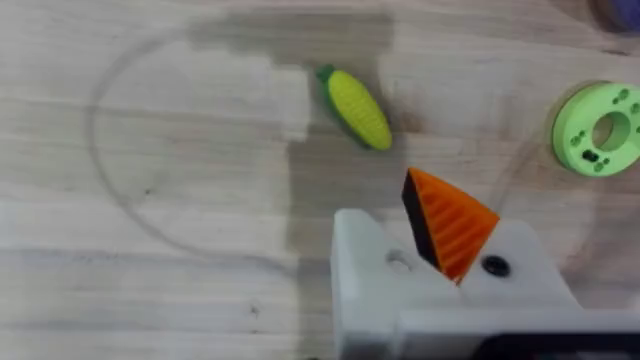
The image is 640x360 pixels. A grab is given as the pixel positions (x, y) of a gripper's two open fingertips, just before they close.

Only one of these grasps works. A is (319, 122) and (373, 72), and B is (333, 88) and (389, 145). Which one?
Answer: A

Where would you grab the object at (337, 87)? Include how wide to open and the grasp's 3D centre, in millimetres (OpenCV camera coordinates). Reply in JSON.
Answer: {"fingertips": [[332, 126], [376, 89]], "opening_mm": 52, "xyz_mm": [34, -69, 332]}

